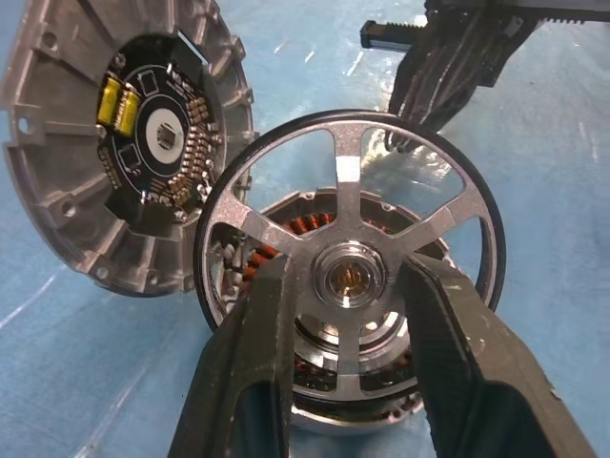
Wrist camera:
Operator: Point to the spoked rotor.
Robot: (350, 277)
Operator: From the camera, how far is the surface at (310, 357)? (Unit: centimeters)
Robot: about 11.9 centimetres
